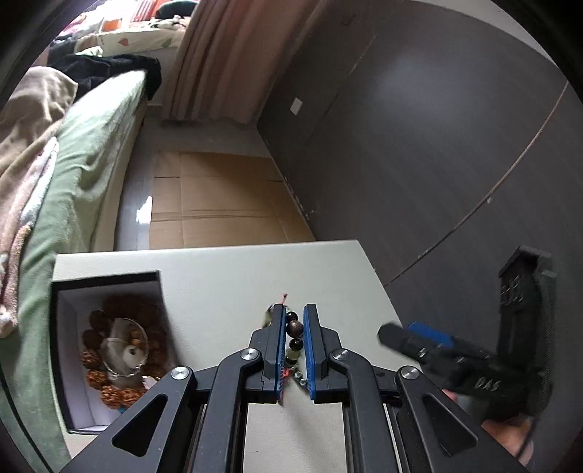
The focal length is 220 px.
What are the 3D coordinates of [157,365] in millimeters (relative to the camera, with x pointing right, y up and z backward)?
(-107, -89, -138)

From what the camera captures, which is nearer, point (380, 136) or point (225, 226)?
point (380, 136)

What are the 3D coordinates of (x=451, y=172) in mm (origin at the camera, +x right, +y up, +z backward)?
(442, 226, -483)

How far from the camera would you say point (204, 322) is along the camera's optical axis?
0.20 meters

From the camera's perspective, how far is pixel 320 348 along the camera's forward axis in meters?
0.08

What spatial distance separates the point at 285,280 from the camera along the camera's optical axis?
0.27 metres

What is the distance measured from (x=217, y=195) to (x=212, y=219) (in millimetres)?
151

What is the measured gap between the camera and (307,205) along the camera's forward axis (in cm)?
104.5

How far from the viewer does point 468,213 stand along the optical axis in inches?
17.94

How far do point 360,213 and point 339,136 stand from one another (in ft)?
1.14

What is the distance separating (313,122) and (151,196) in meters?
0.81

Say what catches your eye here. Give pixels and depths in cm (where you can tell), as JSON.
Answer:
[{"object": "dark wall", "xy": [437, 127], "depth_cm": 48.6}, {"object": "green sheet", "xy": [80, 153]}, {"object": "open black jewelry box", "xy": [68, 327]}, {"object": "white table", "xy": [226, 284], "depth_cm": 23.3}, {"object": "bead bracelet", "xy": [295, 329]}]

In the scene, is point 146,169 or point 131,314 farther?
point 146,169

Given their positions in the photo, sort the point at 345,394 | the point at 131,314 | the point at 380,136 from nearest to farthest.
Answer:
1. the point at 345,394
2. the point at 131,314
3. the point at 380,136

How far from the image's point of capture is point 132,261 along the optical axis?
0.640ft

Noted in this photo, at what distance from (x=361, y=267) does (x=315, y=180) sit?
0.74 metres

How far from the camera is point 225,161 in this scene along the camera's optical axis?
1091 millimetres

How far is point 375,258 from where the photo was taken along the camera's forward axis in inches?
29.35
